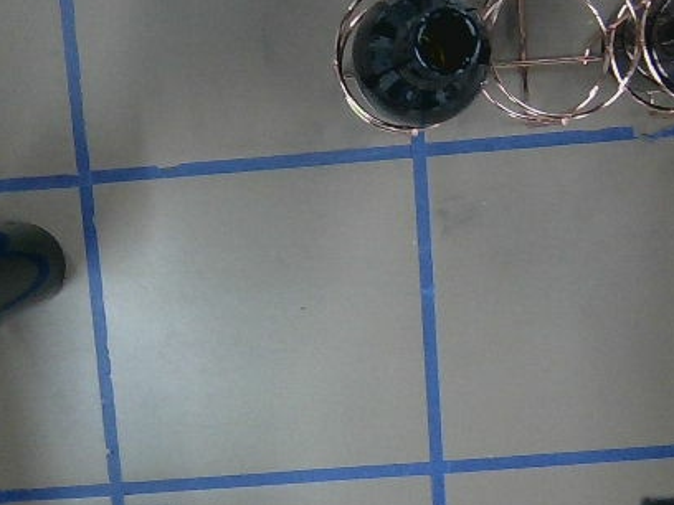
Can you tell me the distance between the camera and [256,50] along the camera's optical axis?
54.0 centimetres

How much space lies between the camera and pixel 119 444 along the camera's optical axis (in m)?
0.58

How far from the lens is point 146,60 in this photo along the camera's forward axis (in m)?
0.55

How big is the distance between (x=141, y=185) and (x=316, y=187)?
128 mm

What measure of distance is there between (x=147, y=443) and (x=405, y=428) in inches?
7.67

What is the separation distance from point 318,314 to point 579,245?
0.645 feet

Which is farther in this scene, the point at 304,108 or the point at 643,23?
the point at 304,108

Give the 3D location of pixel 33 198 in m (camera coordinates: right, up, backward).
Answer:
(-0.222, 0.039, -0.562)

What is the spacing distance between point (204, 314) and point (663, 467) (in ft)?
1.18

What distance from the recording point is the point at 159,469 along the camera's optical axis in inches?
23.06

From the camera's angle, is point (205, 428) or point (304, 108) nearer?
point (304, 108)

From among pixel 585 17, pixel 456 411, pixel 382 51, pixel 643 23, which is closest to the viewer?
pixel 382 51

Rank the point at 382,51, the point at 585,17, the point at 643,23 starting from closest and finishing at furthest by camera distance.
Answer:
the point at 382,51
the point at 643,23
the point at 585,17

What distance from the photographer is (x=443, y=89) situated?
38.0 centimetres

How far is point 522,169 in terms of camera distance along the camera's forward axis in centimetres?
54.4

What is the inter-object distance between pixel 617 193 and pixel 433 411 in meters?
0.21

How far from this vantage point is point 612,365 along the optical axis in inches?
22.09

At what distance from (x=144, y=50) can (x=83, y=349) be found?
0.23m

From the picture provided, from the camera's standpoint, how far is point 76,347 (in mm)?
576

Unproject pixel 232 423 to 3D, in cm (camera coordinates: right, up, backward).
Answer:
(-7.9, -12.8, -57.9)

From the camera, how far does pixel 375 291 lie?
1.839 ft

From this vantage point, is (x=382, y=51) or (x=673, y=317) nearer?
(x=382, y=51)

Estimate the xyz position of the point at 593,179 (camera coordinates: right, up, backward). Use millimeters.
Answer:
(184, 53, -543)
